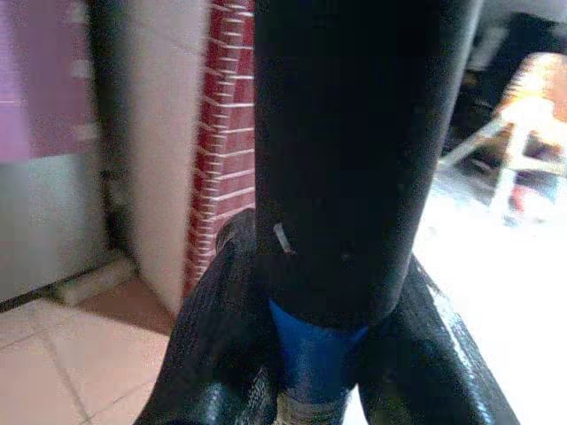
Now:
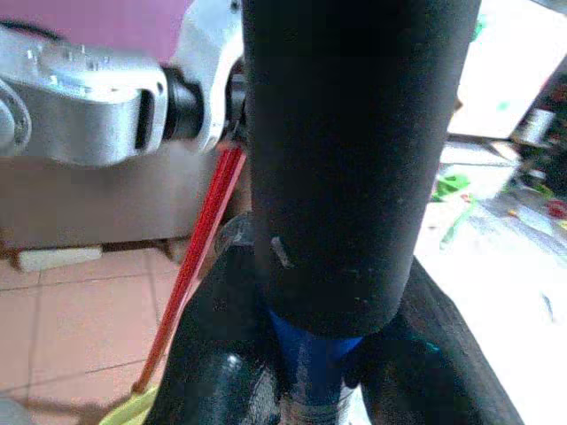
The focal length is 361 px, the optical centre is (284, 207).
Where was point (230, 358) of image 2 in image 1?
moved
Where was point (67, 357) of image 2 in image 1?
out of view
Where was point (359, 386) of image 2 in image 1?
on the gripper
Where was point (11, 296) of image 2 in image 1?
out of view
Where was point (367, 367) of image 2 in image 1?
on the gripper
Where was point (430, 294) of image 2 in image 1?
on the gripper
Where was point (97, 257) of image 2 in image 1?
out of view
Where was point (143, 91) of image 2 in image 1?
out of view
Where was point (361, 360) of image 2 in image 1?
on the gripper
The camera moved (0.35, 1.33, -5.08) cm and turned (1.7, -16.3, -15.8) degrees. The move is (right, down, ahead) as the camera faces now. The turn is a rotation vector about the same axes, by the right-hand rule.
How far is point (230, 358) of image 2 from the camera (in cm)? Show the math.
Same point in image 1: it moved, so can't triangulate
Depth by eye ≈ 5.5 cm
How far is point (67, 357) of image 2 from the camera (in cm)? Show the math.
Same point in image 1: out of view, so can't triangulate
Depth by eye ≈ 87.8 cm
